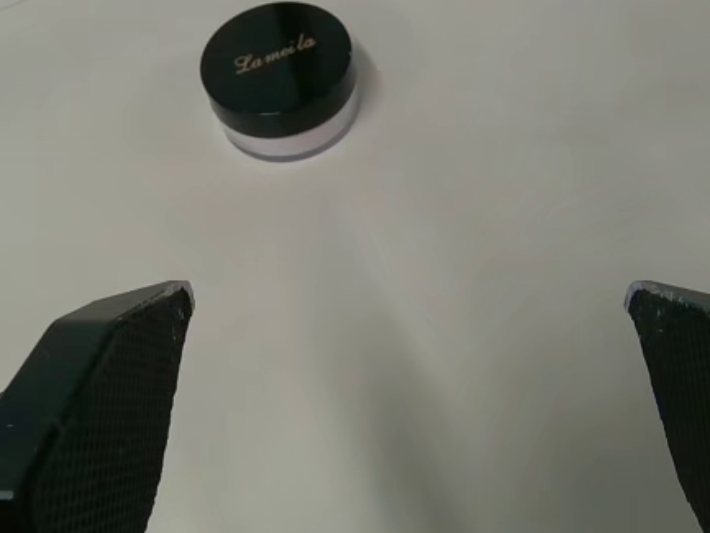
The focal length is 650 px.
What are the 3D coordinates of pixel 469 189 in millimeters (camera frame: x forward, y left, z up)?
(217, -39, 26)

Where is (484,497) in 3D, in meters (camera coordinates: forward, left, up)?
(0.169, -0.034, -0.060)

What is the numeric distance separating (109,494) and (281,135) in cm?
16.7

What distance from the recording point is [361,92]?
24.5 centimetres

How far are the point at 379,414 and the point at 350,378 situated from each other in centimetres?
1.4

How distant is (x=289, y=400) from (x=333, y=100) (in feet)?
0.331

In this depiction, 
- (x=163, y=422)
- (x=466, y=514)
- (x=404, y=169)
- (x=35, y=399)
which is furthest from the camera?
(x=404, y=169)

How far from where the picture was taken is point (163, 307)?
0.089 meters

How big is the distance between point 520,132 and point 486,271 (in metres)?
0.057

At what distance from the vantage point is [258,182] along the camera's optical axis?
230 mm

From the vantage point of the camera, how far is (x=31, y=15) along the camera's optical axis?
289 mm

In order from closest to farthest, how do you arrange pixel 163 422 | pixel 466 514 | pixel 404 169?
pixel 163 422, pixel 466 514, pixel 404 169

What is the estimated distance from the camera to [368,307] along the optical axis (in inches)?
7.94

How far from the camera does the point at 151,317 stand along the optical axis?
0.084 m

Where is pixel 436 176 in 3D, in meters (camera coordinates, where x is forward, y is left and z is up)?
(0.222, -0.028, 0.031)

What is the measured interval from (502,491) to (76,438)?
132 mm

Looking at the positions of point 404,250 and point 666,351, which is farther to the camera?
point 404,250

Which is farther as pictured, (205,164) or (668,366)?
(205,164)

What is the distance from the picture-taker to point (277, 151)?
22.9cm

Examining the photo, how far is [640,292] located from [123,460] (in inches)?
3.00

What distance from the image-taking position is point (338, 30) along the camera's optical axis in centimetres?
22.8

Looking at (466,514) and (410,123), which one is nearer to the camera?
(466,514)

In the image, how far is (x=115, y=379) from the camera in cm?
7.1
